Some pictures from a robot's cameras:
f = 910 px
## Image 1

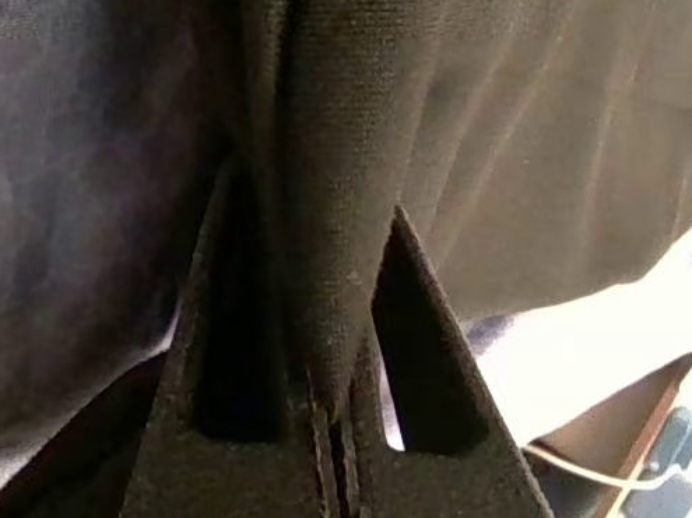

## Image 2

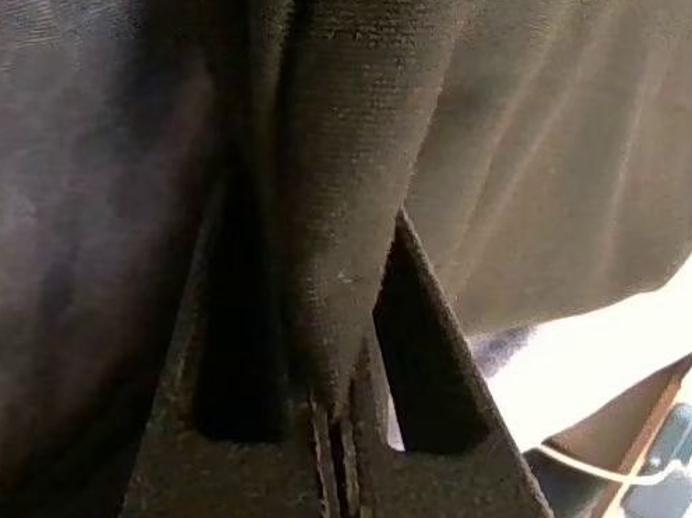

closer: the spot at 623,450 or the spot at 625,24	spot at 625,24
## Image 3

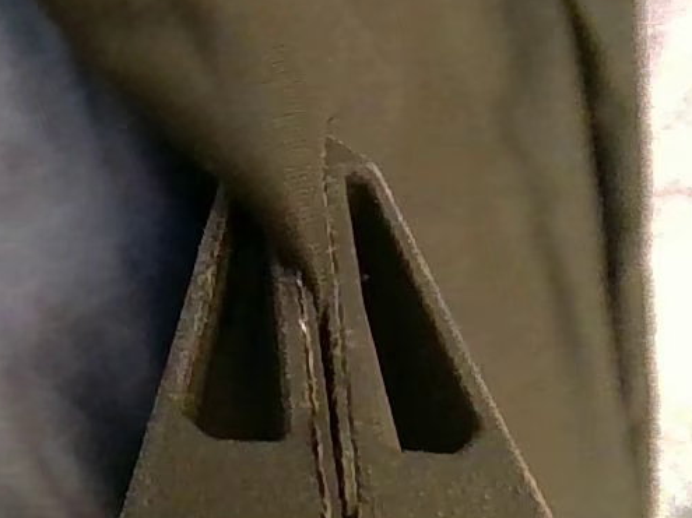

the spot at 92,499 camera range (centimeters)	16
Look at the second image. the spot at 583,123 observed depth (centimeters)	21
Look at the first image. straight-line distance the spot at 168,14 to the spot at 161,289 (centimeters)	4
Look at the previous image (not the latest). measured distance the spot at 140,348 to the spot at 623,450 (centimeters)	151
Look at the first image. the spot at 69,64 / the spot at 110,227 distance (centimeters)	3
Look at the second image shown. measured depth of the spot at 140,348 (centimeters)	12
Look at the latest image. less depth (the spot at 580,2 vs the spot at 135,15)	spot at 135,15
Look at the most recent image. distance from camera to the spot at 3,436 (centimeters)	15
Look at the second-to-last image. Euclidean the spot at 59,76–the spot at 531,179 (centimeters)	14
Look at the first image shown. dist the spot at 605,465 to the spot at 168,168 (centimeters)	151
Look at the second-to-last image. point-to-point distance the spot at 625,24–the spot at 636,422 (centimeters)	139
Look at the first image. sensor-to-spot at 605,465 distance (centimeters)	154
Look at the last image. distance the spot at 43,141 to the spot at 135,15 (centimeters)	3
